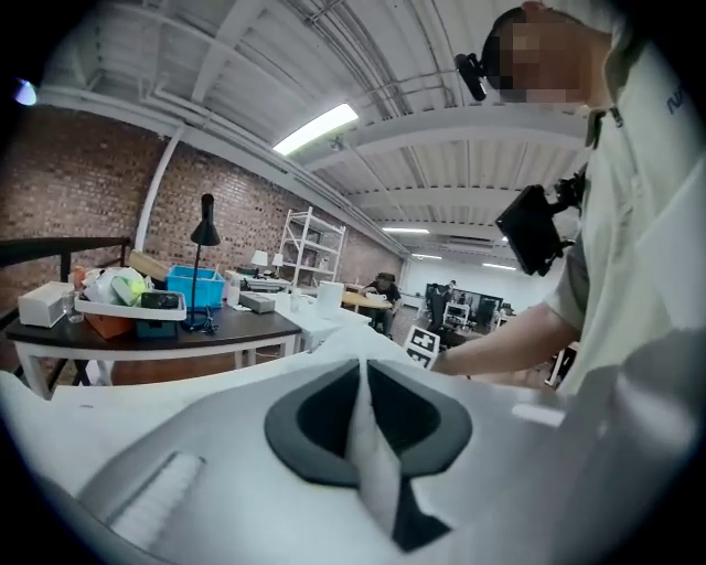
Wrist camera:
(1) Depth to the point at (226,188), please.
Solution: I'd say 1931mm.
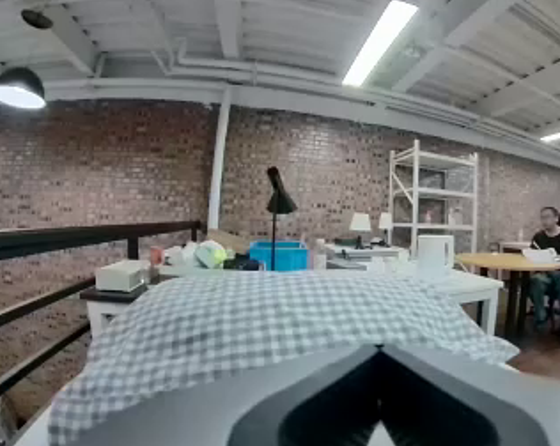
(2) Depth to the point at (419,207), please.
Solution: I'd say 3282mm.
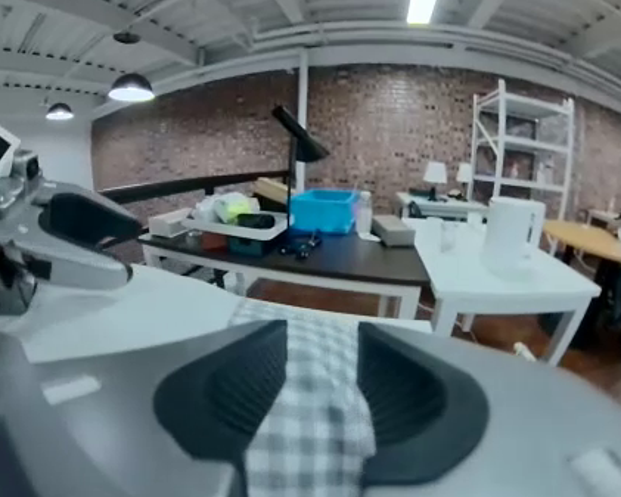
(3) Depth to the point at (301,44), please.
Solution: I'd say 2188mm.
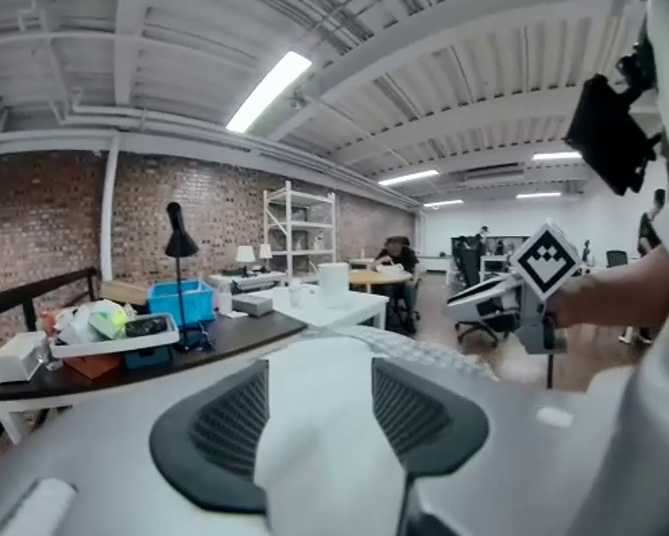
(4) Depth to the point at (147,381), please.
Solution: I'd say 397mm.
